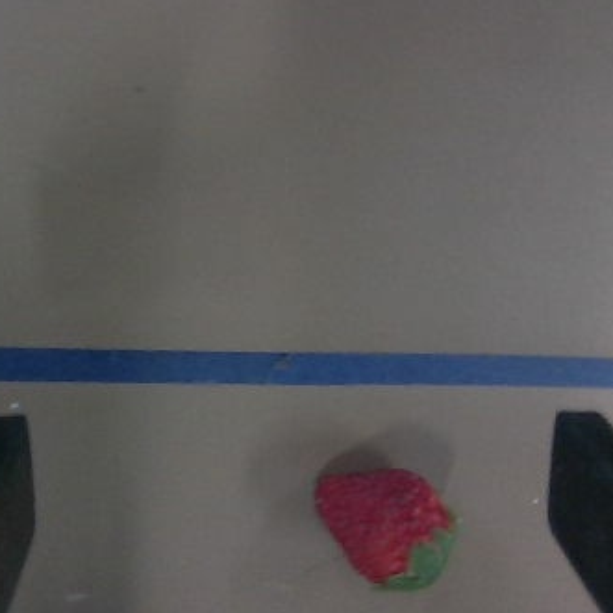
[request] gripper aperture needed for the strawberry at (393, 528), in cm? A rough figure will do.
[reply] 3
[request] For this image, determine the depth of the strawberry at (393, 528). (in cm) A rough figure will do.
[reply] 23
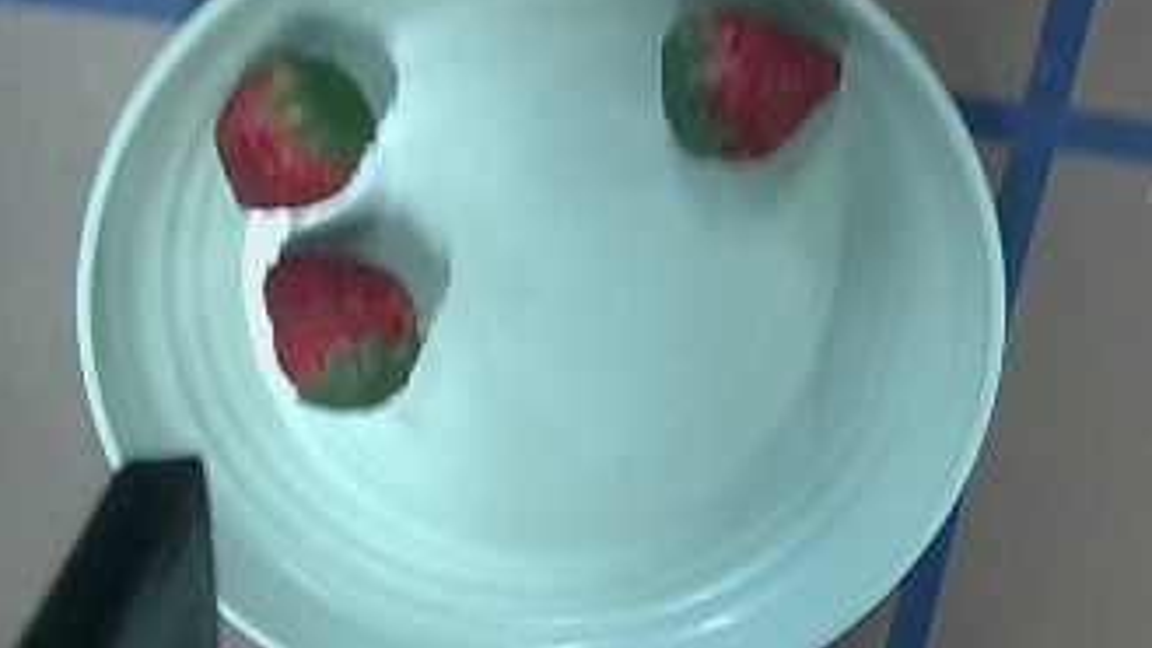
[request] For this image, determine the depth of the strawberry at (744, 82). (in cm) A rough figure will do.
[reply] 33
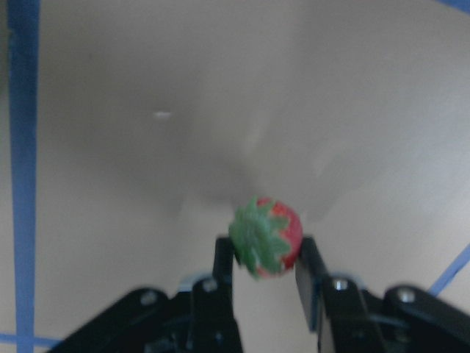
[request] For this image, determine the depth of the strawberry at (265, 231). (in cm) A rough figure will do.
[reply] 14
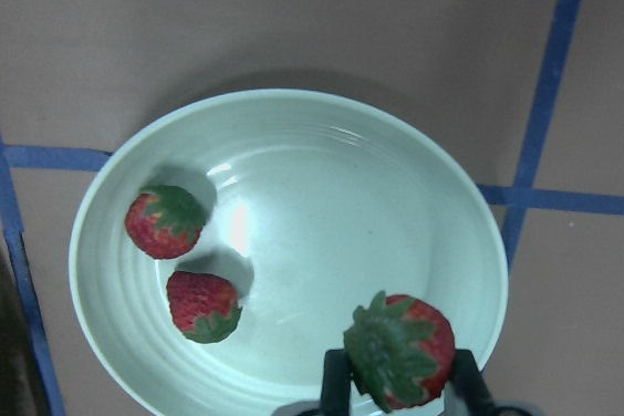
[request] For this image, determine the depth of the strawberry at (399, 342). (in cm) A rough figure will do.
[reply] 14
